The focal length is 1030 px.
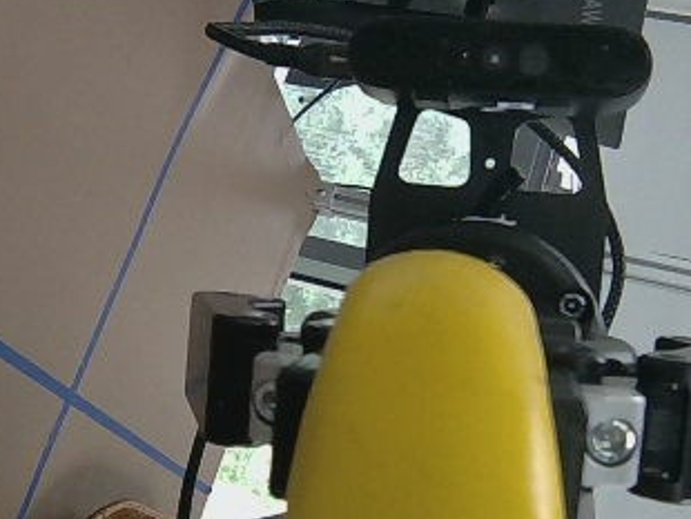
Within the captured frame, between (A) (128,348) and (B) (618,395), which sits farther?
(A) (128,348)

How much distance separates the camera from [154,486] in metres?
1.02

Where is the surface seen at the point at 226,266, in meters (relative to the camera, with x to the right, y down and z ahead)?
(-0.123, 0.007, 1.061)

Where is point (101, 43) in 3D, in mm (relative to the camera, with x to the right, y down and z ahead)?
(-176, -156, 746)

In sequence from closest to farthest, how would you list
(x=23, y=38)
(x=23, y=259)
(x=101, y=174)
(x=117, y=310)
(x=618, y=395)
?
(x=618, y=395), (x=23, y=38), (x=23, y=259), (x=101, y=174), (x=117, y=310)

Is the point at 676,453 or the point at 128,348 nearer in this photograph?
the point at 676,453

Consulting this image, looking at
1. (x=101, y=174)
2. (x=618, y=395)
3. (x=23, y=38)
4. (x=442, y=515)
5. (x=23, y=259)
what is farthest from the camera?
(x=101, y=174)

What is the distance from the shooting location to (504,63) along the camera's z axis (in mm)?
301

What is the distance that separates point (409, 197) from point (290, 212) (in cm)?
88.0

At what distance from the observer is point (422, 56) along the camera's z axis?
1.009 ft

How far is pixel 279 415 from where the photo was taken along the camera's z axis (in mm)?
177

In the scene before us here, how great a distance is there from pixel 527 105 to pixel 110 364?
2.054ft

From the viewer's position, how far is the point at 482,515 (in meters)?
0.12

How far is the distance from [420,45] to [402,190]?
0.05m

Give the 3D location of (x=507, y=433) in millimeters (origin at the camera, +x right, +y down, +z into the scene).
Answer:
(20, 21, 128)

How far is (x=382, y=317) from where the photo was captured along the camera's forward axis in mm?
141

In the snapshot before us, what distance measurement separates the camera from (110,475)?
918mm

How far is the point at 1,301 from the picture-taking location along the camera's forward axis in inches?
27.45

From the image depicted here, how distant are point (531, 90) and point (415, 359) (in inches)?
7.24

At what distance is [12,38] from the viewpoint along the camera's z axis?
0.65m

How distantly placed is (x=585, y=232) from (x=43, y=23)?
0.47 metres

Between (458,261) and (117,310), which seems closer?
(458,261)

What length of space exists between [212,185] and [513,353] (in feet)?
2.83
